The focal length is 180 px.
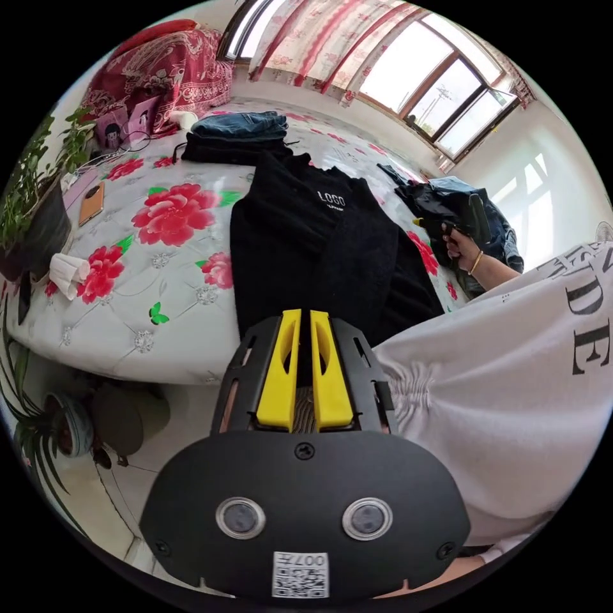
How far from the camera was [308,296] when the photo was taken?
373 mm

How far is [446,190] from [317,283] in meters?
1.225

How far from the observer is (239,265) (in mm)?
346

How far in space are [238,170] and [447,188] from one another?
1.255 m

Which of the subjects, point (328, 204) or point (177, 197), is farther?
point (328, 204)

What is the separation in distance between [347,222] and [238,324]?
1.349ft

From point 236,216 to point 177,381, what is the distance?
377 millimetres

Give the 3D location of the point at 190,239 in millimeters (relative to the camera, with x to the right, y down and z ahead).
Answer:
(-272, -166, 336)

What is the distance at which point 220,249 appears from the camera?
1.171ft

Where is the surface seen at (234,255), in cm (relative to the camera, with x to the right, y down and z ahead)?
(-15.9, -11.9, 35.0)

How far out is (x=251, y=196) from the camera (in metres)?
0.383

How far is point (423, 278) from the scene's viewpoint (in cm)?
55.2

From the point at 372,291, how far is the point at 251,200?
367mm

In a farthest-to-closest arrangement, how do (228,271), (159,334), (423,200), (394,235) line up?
(423,200)
(394,235)
(228,271)
(159,334)

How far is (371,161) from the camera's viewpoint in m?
1.061

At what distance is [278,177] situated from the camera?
43.5 centimetres

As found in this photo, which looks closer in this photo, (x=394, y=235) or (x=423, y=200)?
(x=394, y=235)

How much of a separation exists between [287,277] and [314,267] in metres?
0.073

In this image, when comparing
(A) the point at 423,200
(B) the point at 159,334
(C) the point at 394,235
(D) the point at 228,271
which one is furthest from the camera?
(A) the point at 423,200

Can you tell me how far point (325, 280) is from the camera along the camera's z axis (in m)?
0.382

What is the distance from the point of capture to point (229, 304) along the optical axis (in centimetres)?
31.9

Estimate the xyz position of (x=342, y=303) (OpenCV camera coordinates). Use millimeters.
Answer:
(68, -18, 367)

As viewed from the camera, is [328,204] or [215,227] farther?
[328,204]
